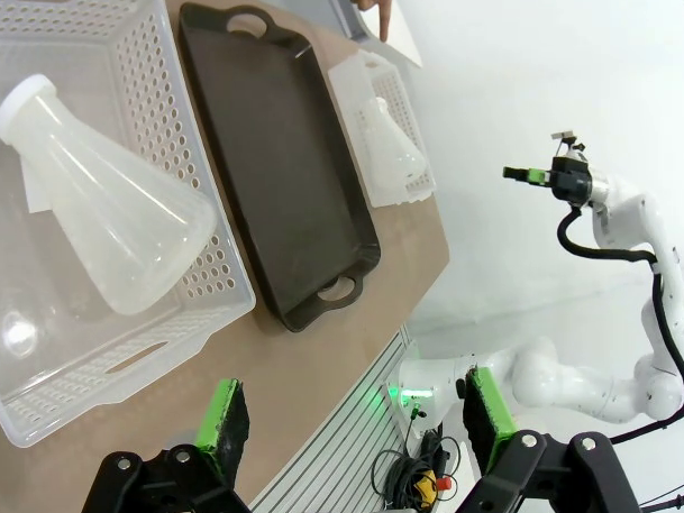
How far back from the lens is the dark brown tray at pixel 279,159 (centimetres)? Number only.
50.9
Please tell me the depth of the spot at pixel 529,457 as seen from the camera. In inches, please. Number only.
3.4
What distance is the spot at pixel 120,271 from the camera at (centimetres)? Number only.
22.9
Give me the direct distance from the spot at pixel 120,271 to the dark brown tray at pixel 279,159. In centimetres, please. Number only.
31.5
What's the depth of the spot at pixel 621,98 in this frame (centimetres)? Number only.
120.5
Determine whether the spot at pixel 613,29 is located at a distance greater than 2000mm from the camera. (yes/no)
no
